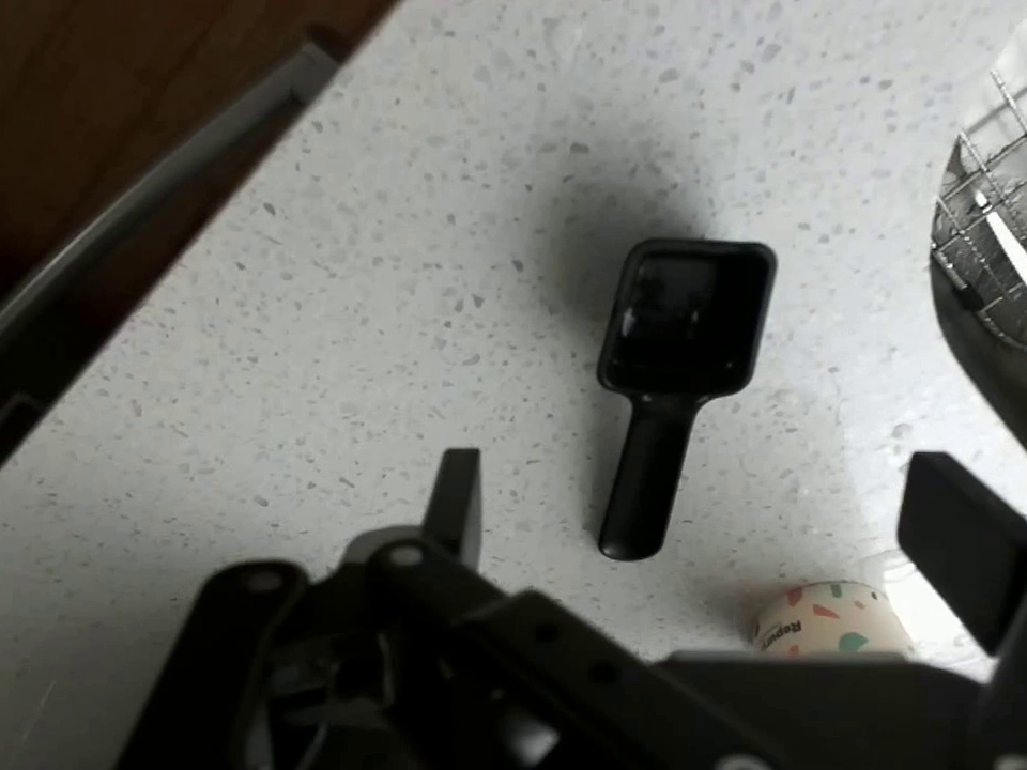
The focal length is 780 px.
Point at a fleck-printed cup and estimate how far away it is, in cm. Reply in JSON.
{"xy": [830, 620], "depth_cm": 30.1}
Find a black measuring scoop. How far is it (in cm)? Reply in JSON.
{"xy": [664, 399], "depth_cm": 23.3}
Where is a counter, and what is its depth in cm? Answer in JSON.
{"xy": [365, 353], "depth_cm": 24.5}
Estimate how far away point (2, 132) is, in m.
1.12
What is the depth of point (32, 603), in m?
0.32
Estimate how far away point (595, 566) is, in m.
0.31
